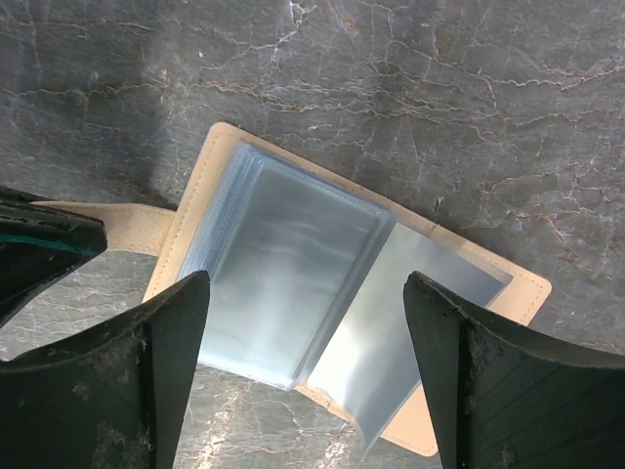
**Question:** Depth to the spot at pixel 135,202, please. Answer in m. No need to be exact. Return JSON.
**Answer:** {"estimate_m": 0.16}

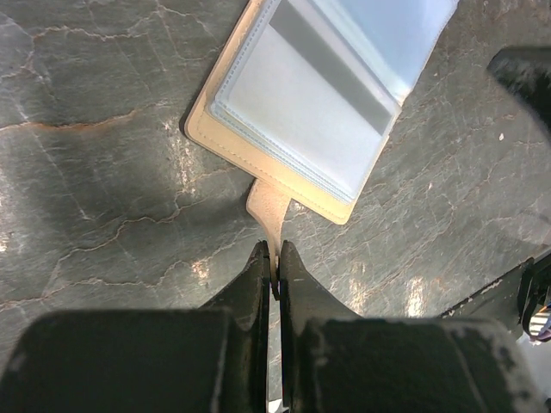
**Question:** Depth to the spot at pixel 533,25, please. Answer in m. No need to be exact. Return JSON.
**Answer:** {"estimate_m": 0.26}

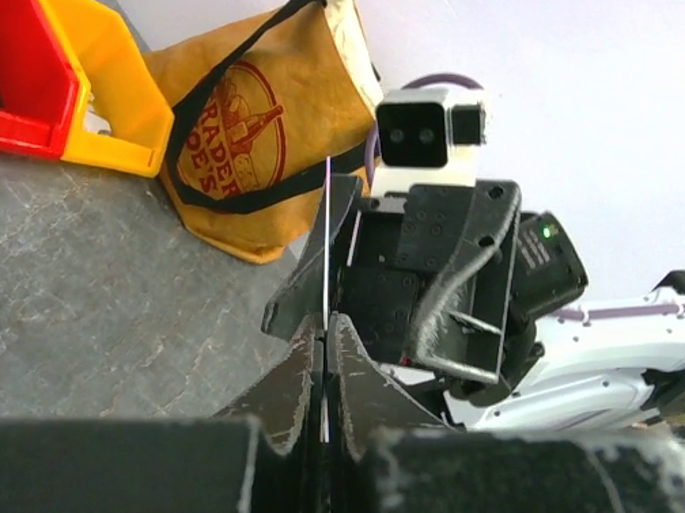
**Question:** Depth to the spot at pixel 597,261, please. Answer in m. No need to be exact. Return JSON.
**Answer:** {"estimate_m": 0.76}

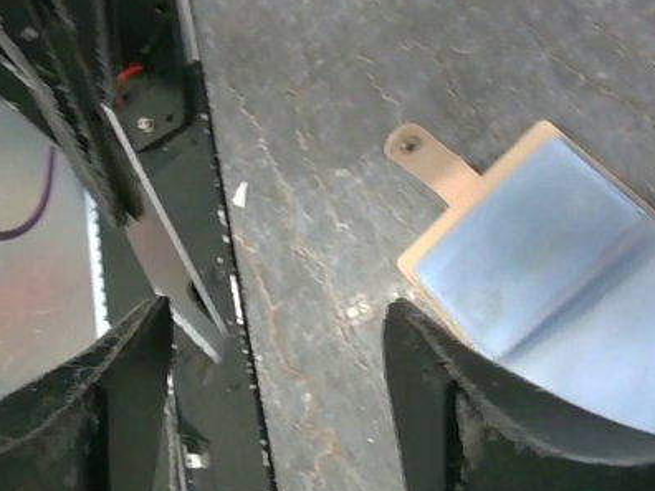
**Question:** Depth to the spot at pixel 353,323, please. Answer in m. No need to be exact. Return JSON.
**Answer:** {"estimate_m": 0.36}

